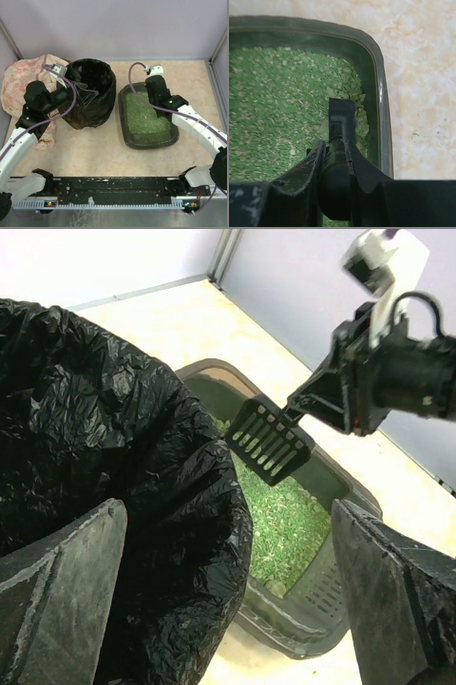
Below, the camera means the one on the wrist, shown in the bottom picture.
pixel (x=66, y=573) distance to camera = 9.5 cm
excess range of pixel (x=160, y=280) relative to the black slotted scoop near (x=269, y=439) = 35.1 cm
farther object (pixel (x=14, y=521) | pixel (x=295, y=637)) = pixel (x=295, y=637)
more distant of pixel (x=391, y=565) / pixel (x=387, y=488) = pixel (x=387, y=488)
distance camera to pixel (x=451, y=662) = 6.9 cm
